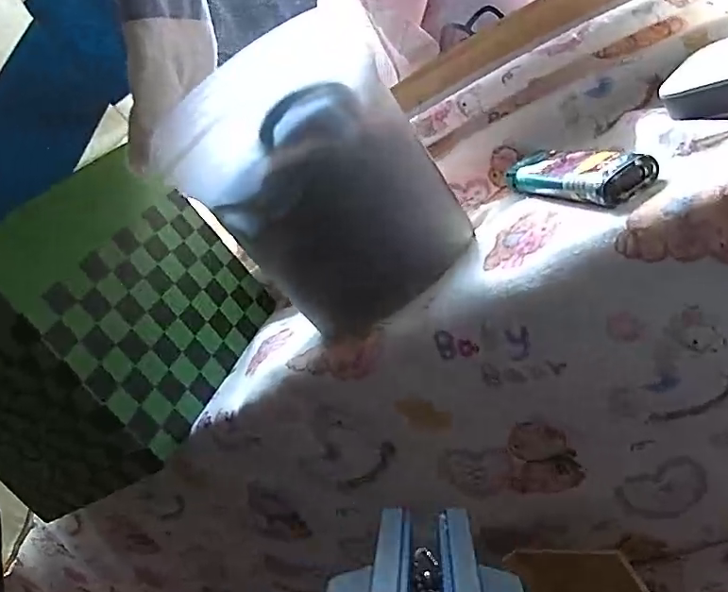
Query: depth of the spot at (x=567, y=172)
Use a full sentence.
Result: The estimated depth of the spot at (x=567, y=172) from the camera is 7.2 inches.
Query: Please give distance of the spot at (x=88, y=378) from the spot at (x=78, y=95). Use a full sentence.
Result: The distance of the spot at (x=88, y=378) from the spot at (x=78, y=95) is about 5.6 inches.
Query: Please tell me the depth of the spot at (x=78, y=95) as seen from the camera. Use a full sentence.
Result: The spot at (x=78, y=95) sits 10.1 inches from the camera.
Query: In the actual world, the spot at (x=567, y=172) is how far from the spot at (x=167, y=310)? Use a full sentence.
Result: Measured point to point, the spot at (x=567, y=172) and the spot at (x=167, y=310) are 7.7 inches apart.
